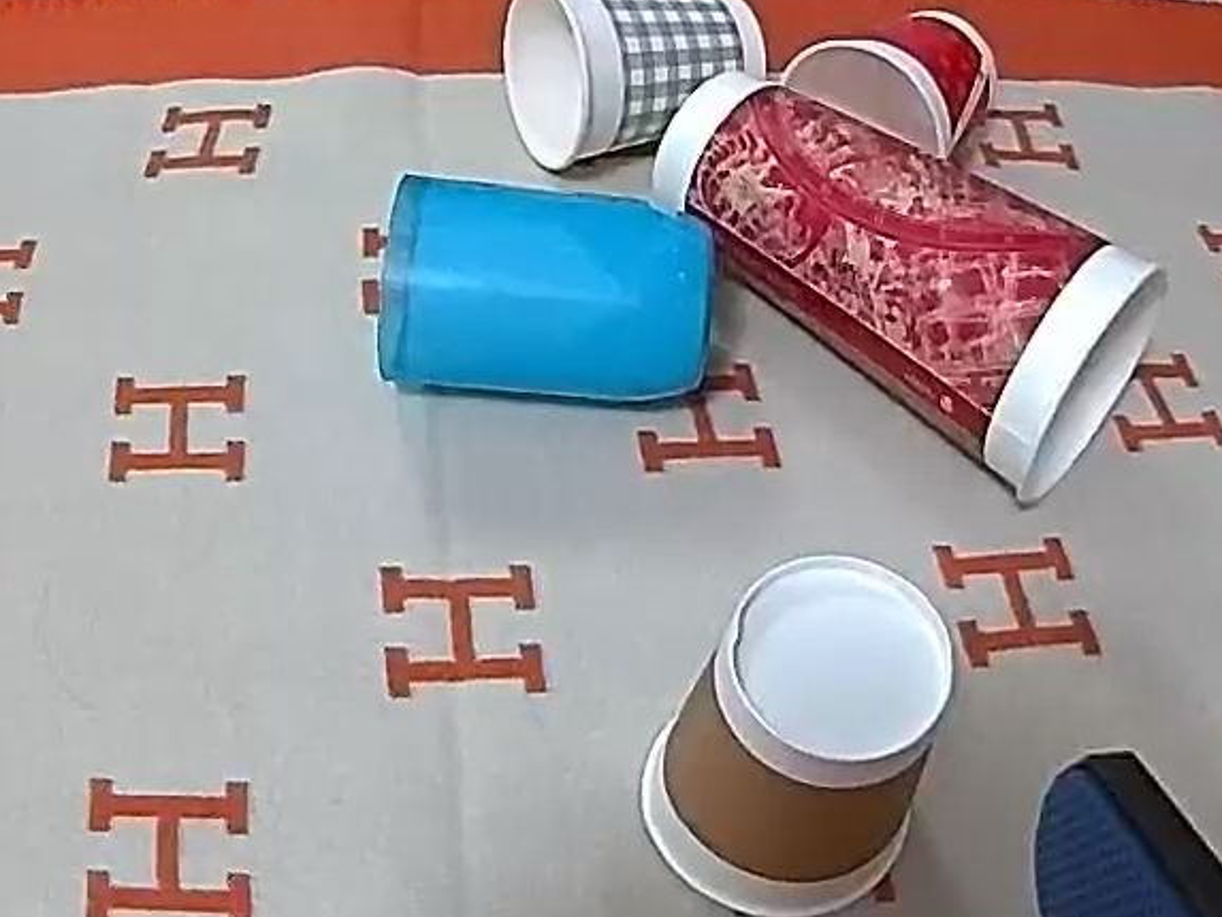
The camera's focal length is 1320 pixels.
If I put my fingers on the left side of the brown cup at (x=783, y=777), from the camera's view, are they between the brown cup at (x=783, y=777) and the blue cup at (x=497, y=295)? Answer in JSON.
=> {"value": "yes"}
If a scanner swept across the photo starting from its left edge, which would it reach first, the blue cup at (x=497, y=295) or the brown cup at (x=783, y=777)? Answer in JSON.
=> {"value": "the blue cup"}
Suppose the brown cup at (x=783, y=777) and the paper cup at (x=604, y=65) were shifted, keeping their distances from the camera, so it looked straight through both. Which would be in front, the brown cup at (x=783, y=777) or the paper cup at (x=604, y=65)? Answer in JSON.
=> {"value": "the brown cup"}
